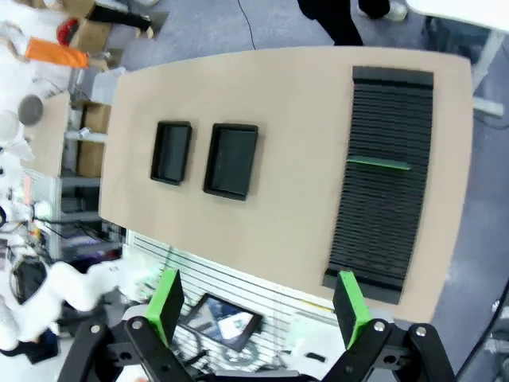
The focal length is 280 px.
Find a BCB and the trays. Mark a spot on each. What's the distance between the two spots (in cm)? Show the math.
BCB: at (378, 164), depth: about 54.1 cm
Trays: at (172, 150), depth: about 85.5 cm
Difference across the image: about 51.7 cm
Depth difference = 85.5 - 54.1 = 31.4 cm
Total distance = sqrt(difference across the image^2 + depth difference^2) = sqrt(51.7^2 + 31.4^2) = 60.5 cm
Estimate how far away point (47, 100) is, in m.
1.723
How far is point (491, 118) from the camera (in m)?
1.063
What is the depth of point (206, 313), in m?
0.899
